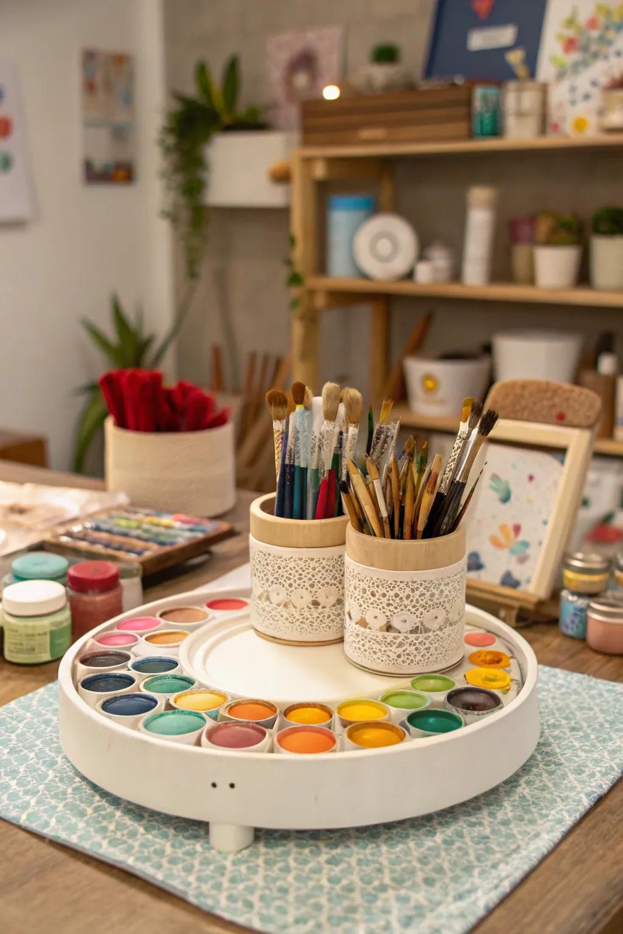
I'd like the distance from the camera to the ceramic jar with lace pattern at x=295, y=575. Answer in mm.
About 1253 millimetres.
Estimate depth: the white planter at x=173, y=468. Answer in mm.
Around 1716 millimetres.
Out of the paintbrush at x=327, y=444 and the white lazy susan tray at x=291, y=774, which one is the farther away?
The paintbrush.
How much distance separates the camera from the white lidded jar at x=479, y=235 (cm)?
266.5 centimetres or so.
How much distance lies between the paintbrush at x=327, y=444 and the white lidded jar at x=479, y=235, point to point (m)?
approx 1.481 metres
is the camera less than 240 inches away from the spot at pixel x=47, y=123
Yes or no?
yes
